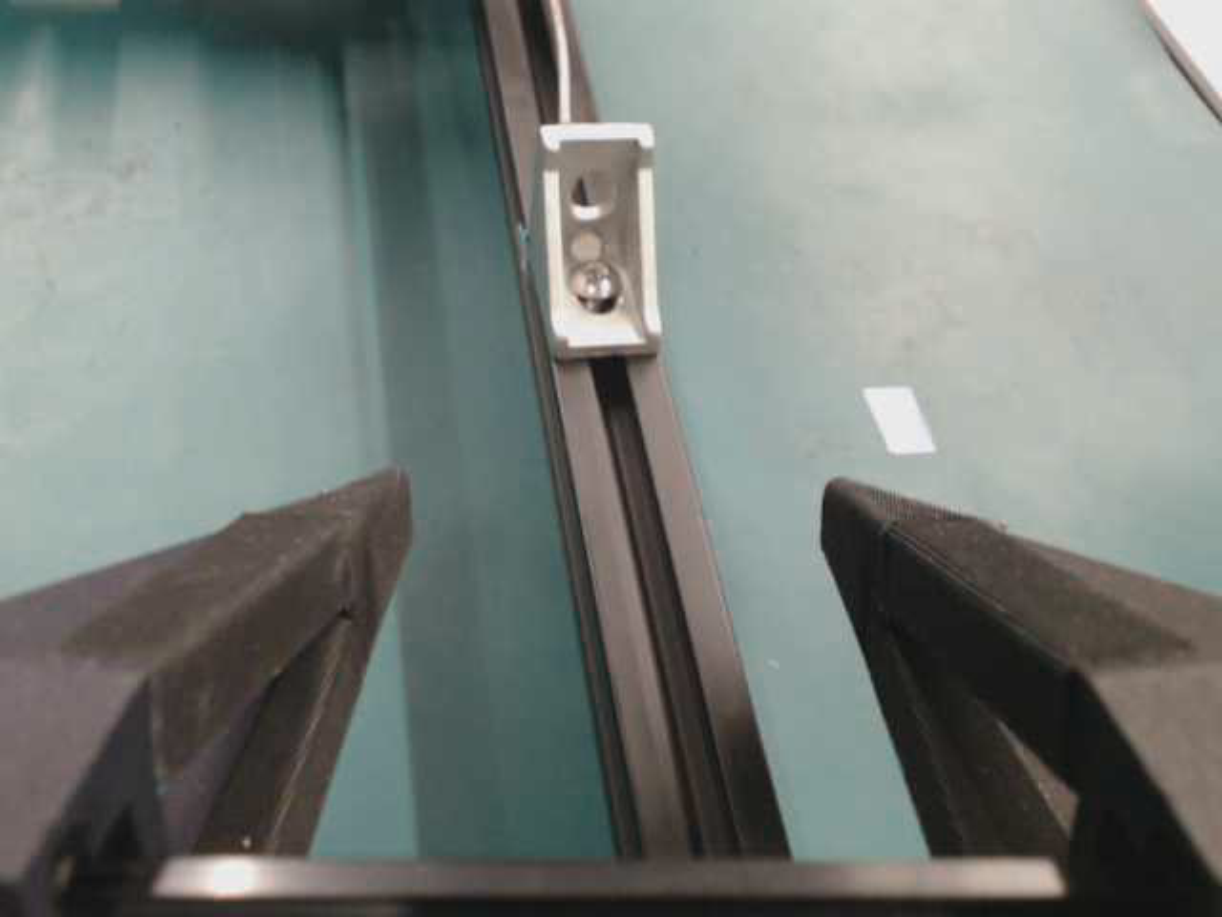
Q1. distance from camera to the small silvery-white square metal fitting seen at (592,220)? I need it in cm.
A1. It's 21.2 centimetres away.

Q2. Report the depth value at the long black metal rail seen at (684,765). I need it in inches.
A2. It's 6.4 inches away.

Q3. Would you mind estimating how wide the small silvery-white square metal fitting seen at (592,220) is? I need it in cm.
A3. Probably around 2.1 centimetres.

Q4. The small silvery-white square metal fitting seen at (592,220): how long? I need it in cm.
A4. Roughly 3.8 centimetres.

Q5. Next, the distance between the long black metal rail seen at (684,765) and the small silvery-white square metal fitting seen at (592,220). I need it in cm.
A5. About 9.7 centimetres.

